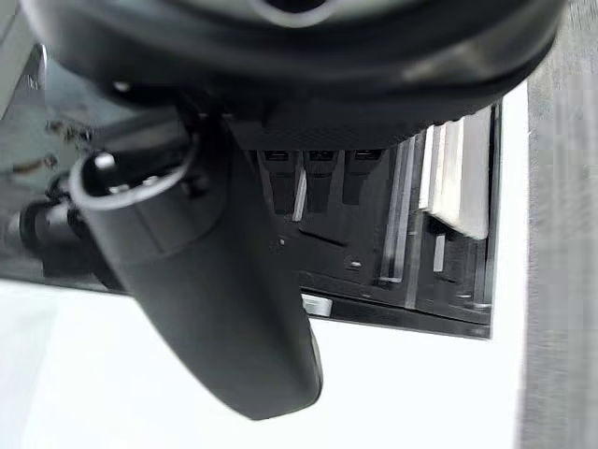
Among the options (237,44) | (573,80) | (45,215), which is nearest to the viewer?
(237,44)

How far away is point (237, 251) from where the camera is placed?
61 mm

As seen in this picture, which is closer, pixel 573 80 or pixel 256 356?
pixel 256 356

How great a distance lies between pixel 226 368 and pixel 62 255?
5.54 inches

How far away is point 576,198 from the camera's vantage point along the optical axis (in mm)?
513

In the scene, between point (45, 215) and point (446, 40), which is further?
point (45, 215)

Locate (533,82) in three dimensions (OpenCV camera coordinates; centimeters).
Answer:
(52.1, -32.4, 62.7)

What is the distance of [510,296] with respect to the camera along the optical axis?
47.4 cm

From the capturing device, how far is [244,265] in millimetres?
63

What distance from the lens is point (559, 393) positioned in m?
0.448

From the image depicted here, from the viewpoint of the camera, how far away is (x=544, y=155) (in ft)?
1.888

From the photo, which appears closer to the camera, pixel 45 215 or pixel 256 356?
pixel 256 356

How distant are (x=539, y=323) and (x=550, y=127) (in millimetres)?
399

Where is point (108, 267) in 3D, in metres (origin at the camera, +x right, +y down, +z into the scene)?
(-0.115, 0.024, 0.166)

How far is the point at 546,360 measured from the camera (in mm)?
475

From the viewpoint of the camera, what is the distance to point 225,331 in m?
0.067

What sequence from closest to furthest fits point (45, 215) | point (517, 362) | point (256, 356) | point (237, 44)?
point (237, 44)
point (256, 356)
point (45, 215)
point (517, 362)

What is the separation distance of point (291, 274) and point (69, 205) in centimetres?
15.9

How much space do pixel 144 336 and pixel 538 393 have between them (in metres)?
0.621

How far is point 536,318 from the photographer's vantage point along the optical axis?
503 millimetres

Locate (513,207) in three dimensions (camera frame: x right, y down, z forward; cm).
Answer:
(38.7, -3.5, 51.6)

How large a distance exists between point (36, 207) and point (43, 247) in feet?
0.073
